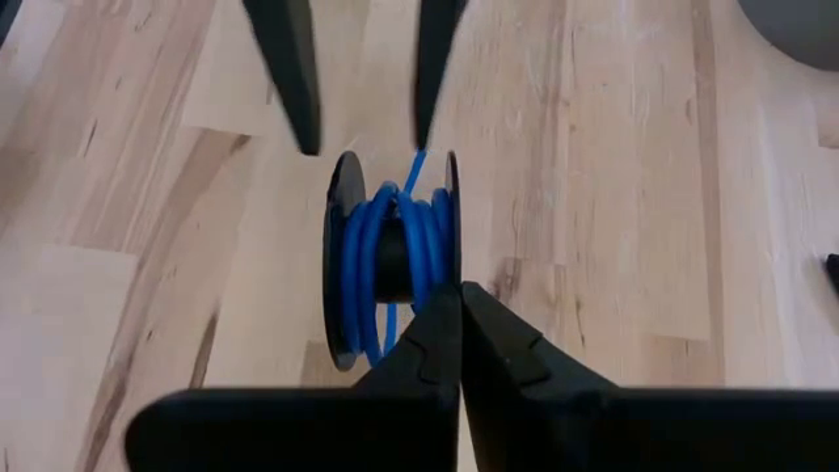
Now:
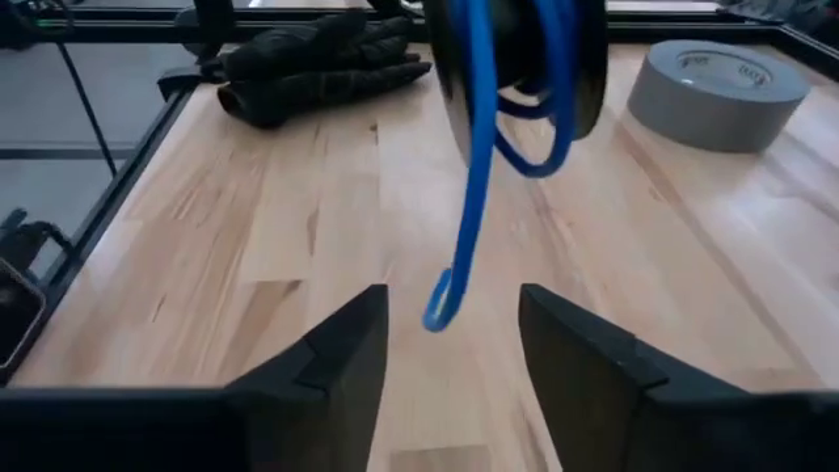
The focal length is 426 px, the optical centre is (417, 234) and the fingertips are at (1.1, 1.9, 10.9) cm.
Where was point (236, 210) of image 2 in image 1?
[184, 18]
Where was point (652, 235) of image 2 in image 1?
[657, 164]
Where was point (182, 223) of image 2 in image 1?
[117, 21]
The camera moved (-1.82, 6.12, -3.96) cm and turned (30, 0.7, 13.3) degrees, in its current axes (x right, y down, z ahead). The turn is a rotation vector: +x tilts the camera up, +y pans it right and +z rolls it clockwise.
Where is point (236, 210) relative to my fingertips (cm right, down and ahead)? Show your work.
Same point in image 1: (184, 18)
Lens distortion: small
Without the rotation = (184, 18) rotated by (-30, -0.7, -13.3) degrees = (181, 309)
Disparity in y = 309 - 210 = 99 px
Pixels from centre = 309 - 234 = 75 px
Depth = (focal length * move down - pixels from centre * move ahead) / disparity = (426 * 6.12 - 75 * (-3.96)) / 99 = (2607.12 - (-297)) / 99 = 2904.12 / 99 = 29.3 cm
Right of the camera = (x - centre x) * depth / focal length = (236 - 417) * 29.3 / 426 = -12.4 cm
Down from the camera = (y - centre y) * depth / focal length = (210 - 234) * 29.3 / 426 = -1.7 cm
Offset = (right, down, depth) - fingertips = (-12.4, -1.7, 29.3) - (1.1, 1.9, 10.9) = (-13.5, -3.6, 18.4) cm
Is that point where the fingertips would close? no
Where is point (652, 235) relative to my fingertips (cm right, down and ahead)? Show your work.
Same point in image 1: (657, 164)
Lens distortion: small
Without the rotation = (657, 164) rotated by (-30, -0.7, -13.3) degrees = (658, 336)
Disparity in y = 336 - 235 = 101 px
Pixels from centre = 336 - 234 = 102 px
Depth = (focal length * move down - pixels from centre * move ahead) / disparity = (426 * 6.12 - 102 * (-3.96)) / 101 = (2607.12 - (-403.92)) / 101 = 3011.04 / 101 = 29.8 cm
Right of the camera = (x - centre x) * depth / focal length = (652 - 417) * 29.8 / 426 = 16.4 cm
Down from the camera = (y - centre y) * depth / focal length = (235 - 234) * 29.8 / 426 = 0.1 cm
Offset = (right, down, depth) - fingertips = (16.4, 0.1, 29.8) - (1.1, 1.9, 10.9) = (15.3, -1.8, 18.9) cm
Is that point where the fingertips would close? no
